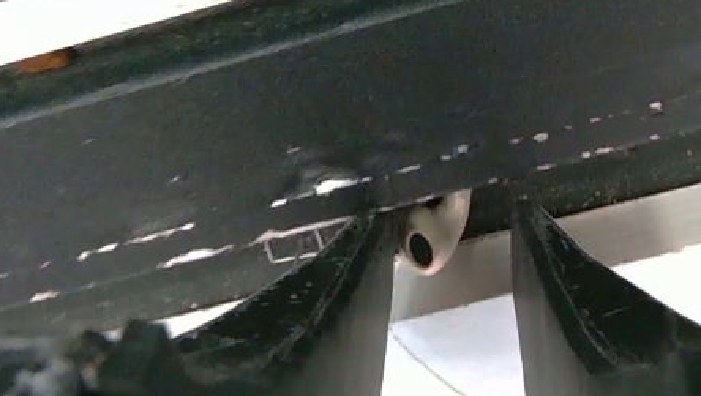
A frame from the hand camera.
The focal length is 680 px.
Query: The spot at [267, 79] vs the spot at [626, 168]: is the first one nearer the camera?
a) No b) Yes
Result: b
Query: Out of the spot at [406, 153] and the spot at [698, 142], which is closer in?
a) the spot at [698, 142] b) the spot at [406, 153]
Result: b
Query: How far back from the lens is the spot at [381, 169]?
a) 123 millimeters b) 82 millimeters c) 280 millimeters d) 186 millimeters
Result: a
